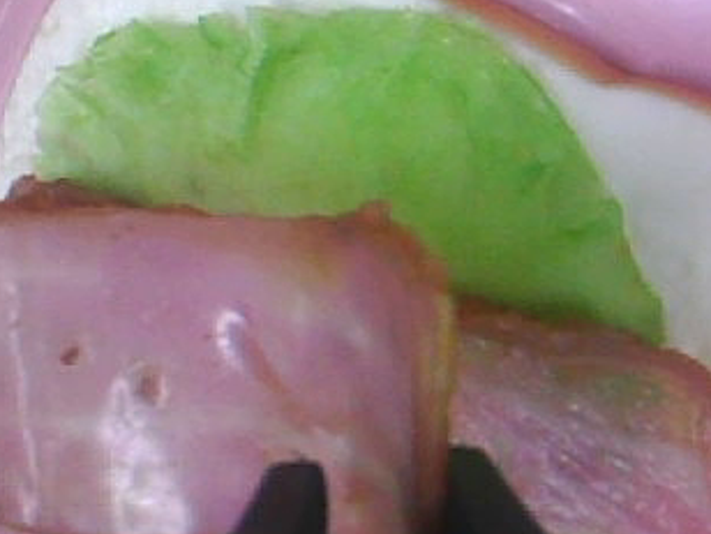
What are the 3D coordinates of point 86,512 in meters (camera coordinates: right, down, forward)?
(-0.033, 0.030, 0.141)

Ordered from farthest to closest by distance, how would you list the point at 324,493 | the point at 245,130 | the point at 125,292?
1. the point at 245,130
2. the point at 125,292
3. the point at 324,493

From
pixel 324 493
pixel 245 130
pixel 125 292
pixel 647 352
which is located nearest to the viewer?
pixel 324 493

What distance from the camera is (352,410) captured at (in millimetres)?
117

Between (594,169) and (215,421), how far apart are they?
6.7 centimetres

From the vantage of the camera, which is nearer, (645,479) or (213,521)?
(213,521)

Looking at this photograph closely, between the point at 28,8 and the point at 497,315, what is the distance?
0.347ft

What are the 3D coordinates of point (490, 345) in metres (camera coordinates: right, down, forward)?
(0.019, 0.011, 0.163)

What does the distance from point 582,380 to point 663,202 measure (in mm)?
27

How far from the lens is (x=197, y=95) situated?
18.3 centimetres

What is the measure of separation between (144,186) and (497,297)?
61 mm

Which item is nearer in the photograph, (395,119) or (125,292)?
(125,292)

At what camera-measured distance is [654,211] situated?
161 millimetres

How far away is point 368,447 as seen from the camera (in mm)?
116

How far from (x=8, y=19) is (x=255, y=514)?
0.137 metres

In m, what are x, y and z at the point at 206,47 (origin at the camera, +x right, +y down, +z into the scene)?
(-0.024, -0.035, 0.182)

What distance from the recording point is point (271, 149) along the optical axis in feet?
0.586

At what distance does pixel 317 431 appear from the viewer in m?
0.120

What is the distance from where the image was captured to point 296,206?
0.177 metres

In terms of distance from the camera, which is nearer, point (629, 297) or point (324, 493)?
point (324, 493)

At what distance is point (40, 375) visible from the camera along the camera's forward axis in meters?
0.143

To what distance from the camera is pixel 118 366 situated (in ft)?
0.448

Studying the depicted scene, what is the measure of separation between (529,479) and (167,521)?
5.5 cm
